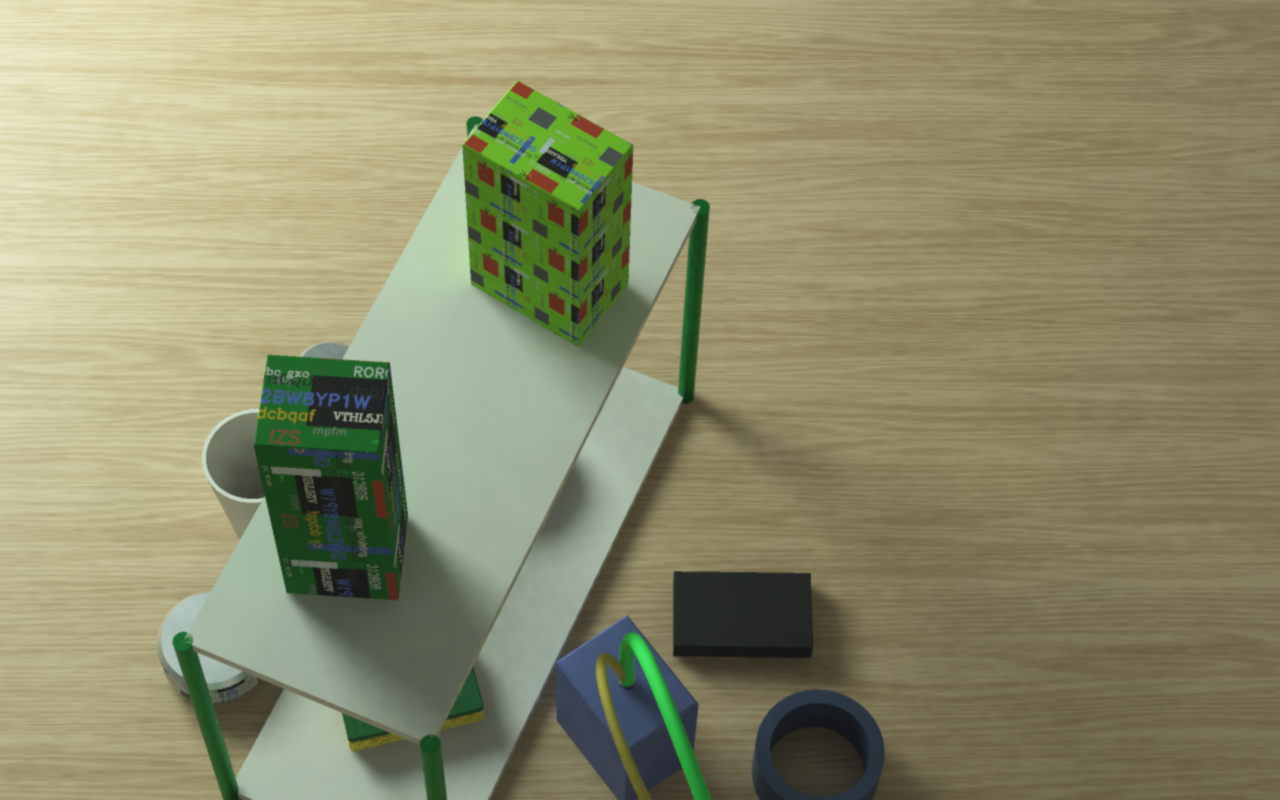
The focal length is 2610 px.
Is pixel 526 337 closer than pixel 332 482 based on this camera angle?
No

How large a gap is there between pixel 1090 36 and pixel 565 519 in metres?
0.69

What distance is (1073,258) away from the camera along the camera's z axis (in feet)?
7.41

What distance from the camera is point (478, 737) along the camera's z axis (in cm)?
201.6

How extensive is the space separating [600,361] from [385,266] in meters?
0.43

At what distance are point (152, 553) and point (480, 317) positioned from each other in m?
0.40

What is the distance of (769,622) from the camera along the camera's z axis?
2.06m

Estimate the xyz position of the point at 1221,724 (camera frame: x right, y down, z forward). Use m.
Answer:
(0.456, 0.254, 2.047)

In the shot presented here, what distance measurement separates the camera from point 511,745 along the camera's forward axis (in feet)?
6.61

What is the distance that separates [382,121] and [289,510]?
72.4 cm

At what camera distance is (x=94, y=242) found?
7.357 ft

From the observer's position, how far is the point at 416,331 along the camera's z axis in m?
1.87

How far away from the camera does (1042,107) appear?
233.5cm

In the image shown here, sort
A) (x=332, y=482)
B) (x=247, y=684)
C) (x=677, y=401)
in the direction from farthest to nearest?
(x=677, y=401) > (x=247, y=684) > (x=332, y=482)

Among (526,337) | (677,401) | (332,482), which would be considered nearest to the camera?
(332,482)

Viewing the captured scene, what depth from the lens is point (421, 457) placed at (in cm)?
182.4

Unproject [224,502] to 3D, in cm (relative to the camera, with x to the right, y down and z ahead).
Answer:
(-32.1, 7.9, 201.8)

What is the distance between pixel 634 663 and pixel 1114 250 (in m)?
0.62

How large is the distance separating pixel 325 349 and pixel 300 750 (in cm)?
31.1

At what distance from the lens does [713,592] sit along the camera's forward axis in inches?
81.51

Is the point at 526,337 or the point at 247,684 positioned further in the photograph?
the point at 247,684

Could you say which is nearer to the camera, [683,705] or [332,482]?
[332,482]

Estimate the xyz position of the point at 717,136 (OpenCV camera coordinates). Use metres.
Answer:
(0.069, -0.233, 2.312)
